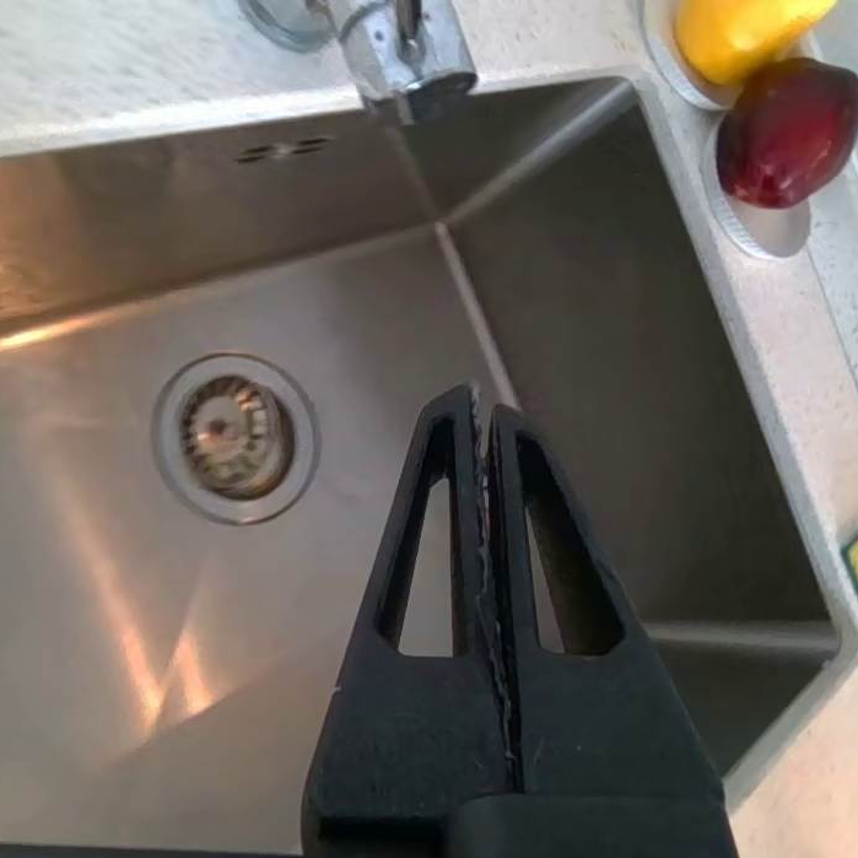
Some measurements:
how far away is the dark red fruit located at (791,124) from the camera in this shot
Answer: 47.6 cm.
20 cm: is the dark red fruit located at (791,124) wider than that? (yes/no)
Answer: No.
